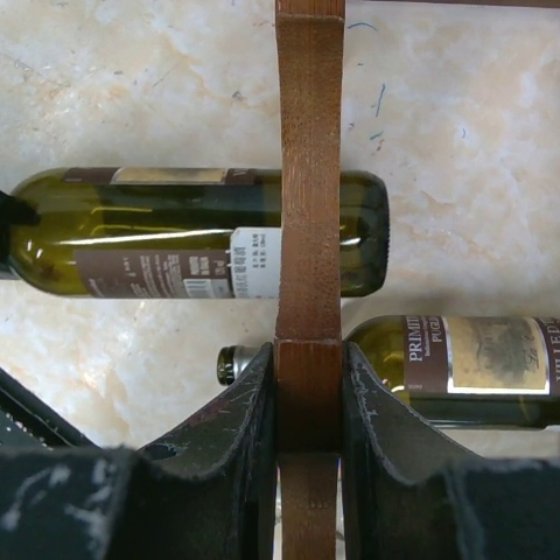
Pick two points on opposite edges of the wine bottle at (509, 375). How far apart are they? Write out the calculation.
Physical span ≈ 6.8 cm
Edges: (508, 427), (511, 317)
Apparent span = √((511 − 508)² + (427 − 317)²) = 110 px
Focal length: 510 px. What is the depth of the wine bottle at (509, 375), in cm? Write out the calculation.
Depth = focal length × physical span ÷ apparent span = 510 × 6.8 ÷ 110 = 31.5 cm
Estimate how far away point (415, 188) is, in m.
0.373
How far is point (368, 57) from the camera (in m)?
0.365
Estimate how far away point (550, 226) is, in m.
0.381
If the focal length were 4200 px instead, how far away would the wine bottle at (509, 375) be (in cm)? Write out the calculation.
Depth = focal length × physical span ÷ apparent span = 4200 × 6.8 ÷ 110 = 259.6 cm
